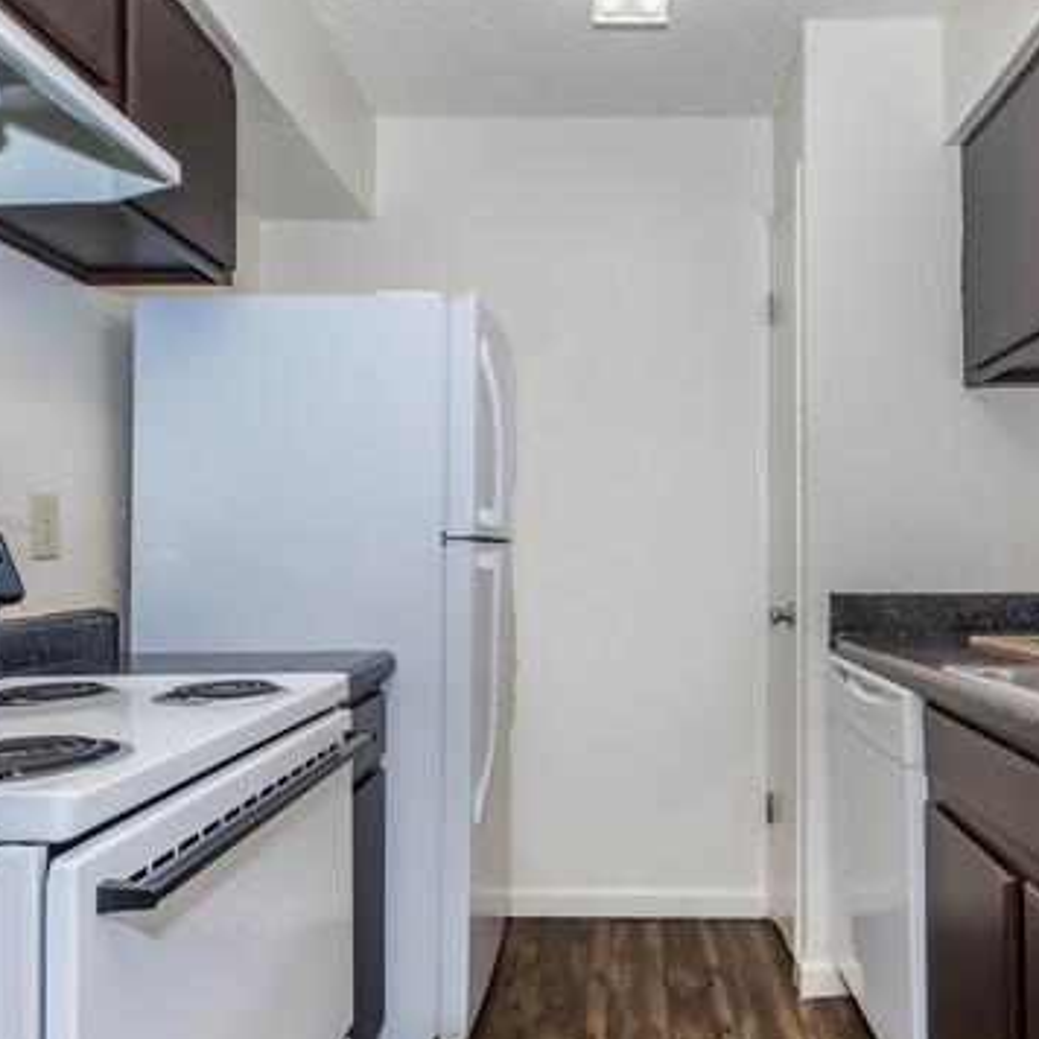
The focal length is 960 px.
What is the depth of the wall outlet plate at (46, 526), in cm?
182.5
